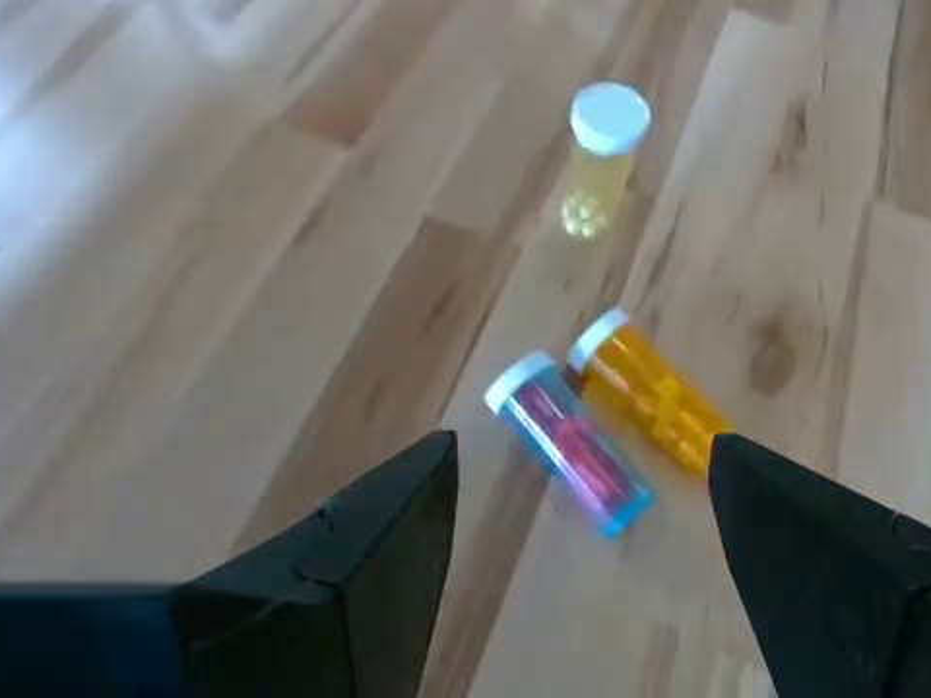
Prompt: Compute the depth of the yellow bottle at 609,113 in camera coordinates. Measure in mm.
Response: 215 millimetres

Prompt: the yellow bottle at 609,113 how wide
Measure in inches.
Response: 0.9 inches

